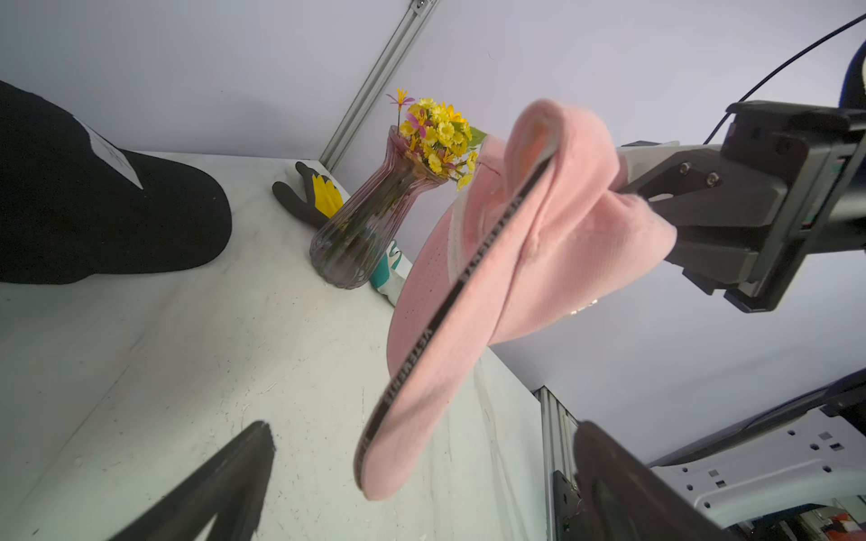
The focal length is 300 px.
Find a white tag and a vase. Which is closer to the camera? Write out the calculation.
White tag: at (112, 156), depth ~ 26.8 cm
Vase: at (347, 246), depth ~ 43.2 cm
Compare the depths: 26.8 < 43.2
Closer: white tag
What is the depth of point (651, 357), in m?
0.64
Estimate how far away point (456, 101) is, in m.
0.62
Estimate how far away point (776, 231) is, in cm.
15.8
